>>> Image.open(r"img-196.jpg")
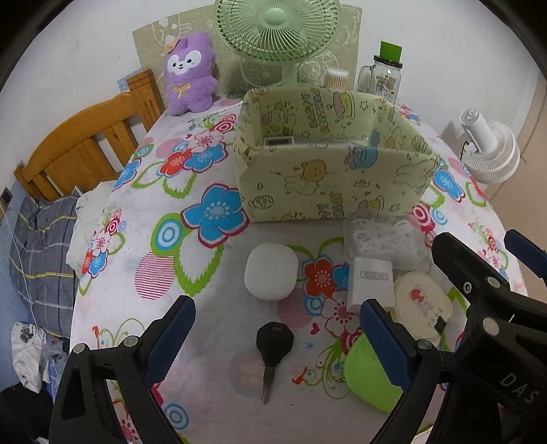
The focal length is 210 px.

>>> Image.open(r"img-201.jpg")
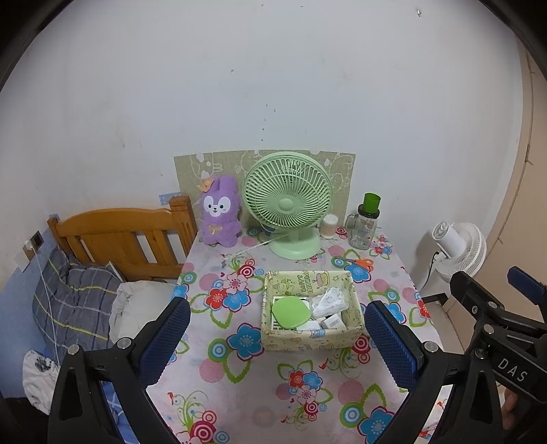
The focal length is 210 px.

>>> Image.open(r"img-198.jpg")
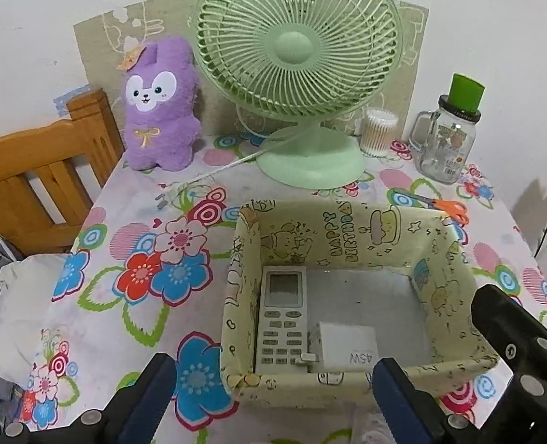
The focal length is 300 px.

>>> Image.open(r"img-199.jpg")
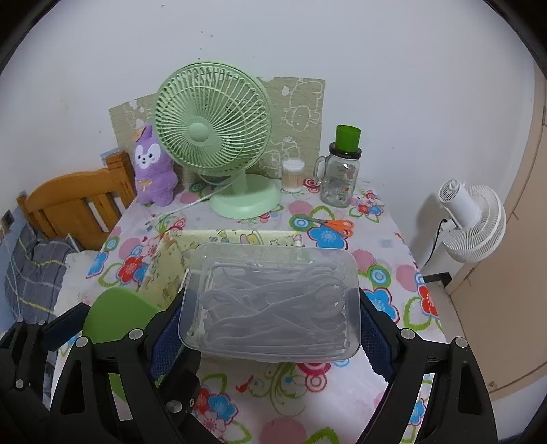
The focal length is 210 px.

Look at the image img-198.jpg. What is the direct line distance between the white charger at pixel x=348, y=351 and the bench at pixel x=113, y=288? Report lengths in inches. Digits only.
10.5

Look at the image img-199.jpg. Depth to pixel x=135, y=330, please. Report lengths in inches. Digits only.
2.7

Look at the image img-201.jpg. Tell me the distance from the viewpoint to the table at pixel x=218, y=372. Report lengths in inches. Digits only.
14.2

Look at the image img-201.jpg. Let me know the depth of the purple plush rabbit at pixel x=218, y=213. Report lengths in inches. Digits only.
24.6

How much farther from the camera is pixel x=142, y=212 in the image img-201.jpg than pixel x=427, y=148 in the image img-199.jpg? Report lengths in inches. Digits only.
6.7

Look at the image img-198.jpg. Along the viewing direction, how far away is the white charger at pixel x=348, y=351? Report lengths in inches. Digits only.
8.6

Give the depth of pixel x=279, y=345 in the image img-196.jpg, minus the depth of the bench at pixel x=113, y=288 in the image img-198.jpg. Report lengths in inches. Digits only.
-5.9

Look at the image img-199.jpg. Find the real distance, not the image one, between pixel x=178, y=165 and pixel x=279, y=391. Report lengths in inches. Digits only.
23.1

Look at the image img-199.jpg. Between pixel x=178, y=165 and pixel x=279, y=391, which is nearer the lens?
pixel x=279, y=391

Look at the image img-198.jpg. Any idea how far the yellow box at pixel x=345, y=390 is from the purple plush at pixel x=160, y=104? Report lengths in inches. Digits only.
17.0

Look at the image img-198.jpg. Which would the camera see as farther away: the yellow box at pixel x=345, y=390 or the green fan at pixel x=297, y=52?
green fan

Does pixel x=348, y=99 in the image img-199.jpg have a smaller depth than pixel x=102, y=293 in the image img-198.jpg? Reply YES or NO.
NO

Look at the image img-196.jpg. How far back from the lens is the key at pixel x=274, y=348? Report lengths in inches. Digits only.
6.2

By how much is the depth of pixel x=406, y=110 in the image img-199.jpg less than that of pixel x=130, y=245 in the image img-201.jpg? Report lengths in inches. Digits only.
13.5

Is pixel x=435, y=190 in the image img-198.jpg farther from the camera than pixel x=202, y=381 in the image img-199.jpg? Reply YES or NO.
YES

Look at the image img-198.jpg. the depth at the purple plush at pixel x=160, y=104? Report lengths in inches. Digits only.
15.8

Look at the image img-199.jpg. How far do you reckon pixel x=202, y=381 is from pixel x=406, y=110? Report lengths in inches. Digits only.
29.3

